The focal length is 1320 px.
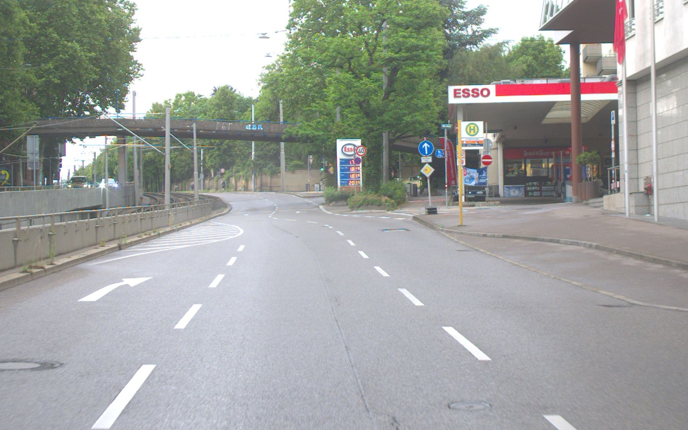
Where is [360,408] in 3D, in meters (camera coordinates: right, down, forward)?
(0.12, 1.35, 9.31)

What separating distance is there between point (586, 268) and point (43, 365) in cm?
1586

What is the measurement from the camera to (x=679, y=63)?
39.7m

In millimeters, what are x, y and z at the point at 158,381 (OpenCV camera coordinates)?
(-1496, 1334, 10664)

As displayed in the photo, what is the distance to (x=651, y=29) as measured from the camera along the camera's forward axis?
41328 millimetres

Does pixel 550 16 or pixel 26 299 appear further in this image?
pixel 550 16

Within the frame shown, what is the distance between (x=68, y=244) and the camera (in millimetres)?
27367

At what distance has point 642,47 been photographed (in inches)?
1671

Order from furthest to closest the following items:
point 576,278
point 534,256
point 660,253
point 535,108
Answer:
point 535,108
point 534,256
point 660,253
point 576,278

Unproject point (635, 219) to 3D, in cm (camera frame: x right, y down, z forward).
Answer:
(844, 12, 3835)

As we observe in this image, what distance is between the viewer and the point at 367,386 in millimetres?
10371

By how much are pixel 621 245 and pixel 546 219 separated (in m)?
11.3

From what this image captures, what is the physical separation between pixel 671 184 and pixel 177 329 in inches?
1002

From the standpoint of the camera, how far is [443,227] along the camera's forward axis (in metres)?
43.5

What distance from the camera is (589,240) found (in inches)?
1305

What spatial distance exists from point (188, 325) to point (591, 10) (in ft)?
113

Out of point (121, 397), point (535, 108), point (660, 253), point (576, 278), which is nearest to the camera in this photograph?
point (121, 397)

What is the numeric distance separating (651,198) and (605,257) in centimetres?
1434

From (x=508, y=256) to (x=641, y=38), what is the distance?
48.7 ft

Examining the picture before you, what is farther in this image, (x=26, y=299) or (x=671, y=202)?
(x=671, y=202)

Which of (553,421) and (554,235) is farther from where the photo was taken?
(554,235)

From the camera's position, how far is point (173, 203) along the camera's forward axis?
4987 cm

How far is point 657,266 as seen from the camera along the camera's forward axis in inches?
1008
